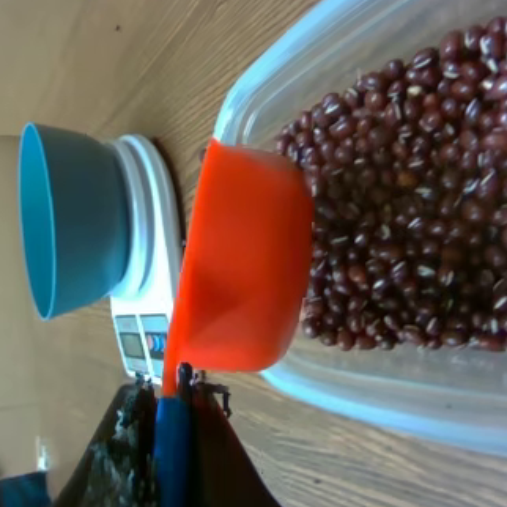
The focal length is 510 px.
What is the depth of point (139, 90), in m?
0.48
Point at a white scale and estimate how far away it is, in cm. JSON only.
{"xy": [142, 298], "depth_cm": 43.9}
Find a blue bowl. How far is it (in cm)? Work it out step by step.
Position in the image: (71, 188)
Edge pixels: (68, 131), (81, 306)
Size in the image = √((81 − 68)² + (306 − 131)²) = 175 px
Physical size ≈ 13.8 cm
Depth = focal length × physical size ÷ size in the image = 510 × 13.8 ÷ 175 = 40.2 cm
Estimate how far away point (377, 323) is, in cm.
17.1
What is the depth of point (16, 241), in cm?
118.6
